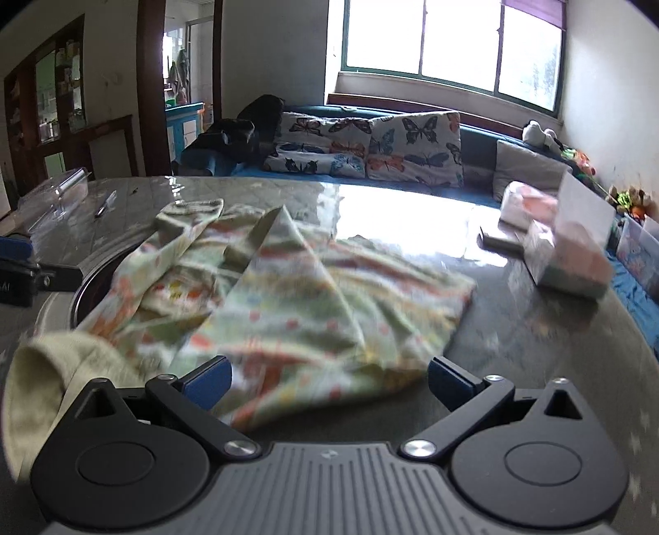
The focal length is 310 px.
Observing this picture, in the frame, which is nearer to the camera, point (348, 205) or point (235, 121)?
point (348, 205)

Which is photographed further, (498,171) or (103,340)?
(498,171)

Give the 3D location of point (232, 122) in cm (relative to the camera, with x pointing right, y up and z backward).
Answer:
(-52.5, 87.2, -141.5)

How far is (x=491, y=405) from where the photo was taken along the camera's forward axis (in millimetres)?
70

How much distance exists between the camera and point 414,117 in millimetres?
1572

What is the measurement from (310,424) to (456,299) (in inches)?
7.01

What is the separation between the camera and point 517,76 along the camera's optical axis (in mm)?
1849

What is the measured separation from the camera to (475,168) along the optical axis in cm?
169.2

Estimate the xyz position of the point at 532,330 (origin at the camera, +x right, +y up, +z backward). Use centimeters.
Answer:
(20.2, -4.5, -25.5)

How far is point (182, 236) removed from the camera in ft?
1.014

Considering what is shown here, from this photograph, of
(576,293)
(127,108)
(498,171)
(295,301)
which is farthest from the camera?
(127,108)

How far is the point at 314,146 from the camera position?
5.557 ft

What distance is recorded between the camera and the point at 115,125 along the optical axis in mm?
1884

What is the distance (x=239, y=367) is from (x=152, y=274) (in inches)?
5.78

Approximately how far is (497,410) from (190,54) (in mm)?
4679

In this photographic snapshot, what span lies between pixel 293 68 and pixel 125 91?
156.8 centimetres

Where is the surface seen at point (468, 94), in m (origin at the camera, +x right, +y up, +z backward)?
(1.157, 1.608, -2.009)

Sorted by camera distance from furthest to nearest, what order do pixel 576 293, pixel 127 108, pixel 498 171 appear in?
pixel 127 108
pixel 498 171
pixel 576 293

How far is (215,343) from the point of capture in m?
0.207

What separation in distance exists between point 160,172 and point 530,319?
2943 mm

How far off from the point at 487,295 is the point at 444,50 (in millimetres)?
2723

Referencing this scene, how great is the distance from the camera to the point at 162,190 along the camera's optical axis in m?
0.514

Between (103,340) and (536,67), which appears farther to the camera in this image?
(536,67)
